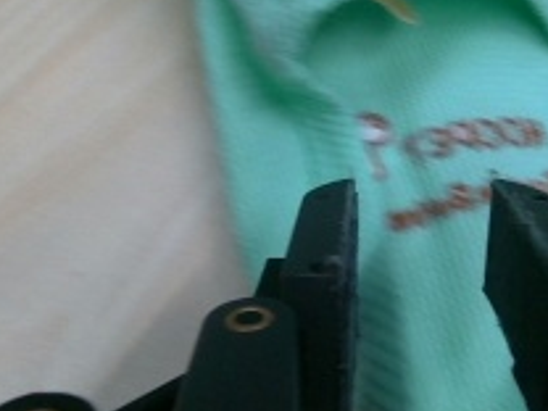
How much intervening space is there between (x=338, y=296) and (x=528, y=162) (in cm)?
10.3

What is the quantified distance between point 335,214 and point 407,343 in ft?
0.16

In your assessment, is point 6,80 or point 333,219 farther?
point 6,80

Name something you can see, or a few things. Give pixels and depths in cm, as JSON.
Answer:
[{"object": "shirt", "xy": [475, 125], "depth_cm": 15.7}]

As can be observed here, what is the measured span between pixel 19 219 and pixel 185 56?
0.06 m

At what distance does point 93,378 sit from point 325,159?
0.241ft

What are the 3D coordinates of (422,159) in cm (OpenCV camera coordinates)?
(4.1, -1.3, 15.2)

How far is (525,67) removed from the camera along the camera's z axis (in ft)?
0.53

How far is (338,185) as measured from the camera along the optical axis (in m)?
0.10

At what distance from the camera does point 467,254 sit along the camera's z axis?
0.14 meters

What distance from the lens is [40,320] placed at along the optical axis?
0.14 m

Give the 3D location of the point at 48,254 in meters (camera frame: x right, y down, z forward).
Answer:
(-0.053, 0.012, 0.150)

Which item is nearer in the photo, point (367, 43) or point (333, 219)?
point (333, 219)

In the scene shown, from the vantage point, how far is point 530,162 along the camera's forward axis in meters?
0.15

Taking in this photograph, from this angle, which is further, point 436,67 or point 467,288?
point 436,67

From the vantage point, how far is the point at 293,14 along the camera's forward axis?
132 millimetres

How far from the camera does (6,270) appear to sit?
0.489 feet

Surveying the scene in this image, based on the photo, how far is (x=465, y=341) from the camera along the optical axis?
0.412 feet
